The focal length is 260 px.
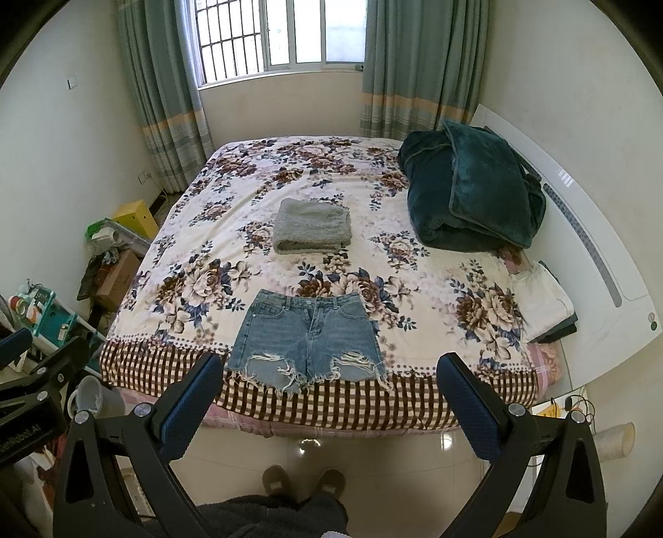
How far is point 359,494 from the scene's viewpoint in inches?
31.58

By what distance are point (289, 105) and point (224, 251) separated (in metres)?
1.394

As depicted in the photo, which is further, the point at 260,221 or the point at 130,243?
the point at 130,243

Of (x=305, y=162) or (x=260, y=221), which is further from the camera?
(x=305, y=162)

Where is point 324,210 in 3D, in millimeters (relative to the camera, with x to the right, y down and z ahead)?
(-17, -286, 1004)

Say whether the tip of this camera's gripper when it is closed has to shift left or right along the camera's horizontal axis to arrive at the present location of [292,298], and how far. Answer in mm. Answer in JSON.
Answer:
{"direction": "left", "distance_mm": 121}

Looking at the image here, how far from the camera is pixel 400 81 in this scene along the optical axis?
4.347 ft

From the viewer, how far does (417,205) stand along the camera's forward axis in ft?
3.134

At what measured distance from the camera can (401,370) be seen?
697 millimetres

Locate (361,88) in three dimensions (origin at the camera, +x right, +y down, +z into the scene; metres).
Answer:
(0.243, -1.413, 1.465)

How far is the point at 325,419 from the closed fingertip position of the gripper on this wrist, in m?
0.598

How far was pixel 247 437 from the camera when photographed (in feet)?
3.187

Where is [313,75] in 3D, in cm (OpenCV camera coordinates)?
(-10.8, -149.7, 140.7)

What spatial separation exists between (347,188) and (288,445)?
1251 mm

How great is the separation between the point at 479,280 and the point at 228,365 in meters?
0.960

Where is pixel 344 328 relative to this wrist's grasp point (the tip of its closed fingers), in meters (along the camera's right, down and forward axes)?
(0.048, 0.107, 0.641)

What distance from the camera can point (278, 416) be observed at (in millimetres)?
621

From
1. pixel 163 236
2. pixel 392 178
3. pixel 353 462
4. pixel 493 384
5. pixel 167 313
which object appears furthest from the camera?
pixel 392 178

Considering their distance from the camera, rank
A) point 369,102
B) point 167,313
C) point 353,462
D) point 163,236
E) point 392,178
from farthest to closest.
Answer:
1. point 369,102
2. point 392,178
3. point 163,236
4. point 353,462
5. point 167,313

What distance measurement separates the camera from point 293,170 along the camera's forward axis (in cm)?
132.6

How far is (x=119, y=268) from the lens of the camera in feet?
4.179

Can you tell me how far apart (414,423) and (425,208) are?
766mm

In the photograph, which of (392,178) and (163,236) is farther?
(392,178)

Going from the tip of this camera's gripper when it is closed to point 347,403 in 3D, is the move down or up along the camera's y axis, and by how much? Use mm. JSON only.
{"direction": "down", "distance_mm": 296}

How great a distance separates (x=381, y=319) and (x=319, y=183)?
2.598 ft

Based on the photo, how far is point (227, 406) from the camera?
0.623 meters

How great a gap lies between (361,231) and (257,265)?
44.4 centimetres
